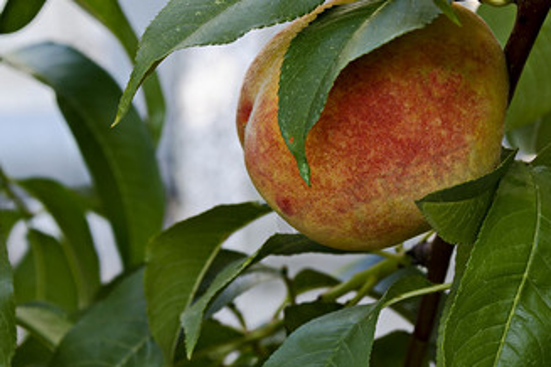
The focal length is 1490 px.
- estimated depth of the green leaf at (341, 51): 0.365 m.
- the brown branch at (526, 27) depth value: 0.403 m.
- estimated 3D distance, the ripe peach at (381, 130) to the leaf midrib at (514, 305): 0.057 m.
- depth of the leaf midrib at (514, 305): 0.366 m.
- camera depth of pixel (386, 361): 0.535 m.
- distance pixel (386, 361) to the brown branch at (526, 27): 0.172 m.
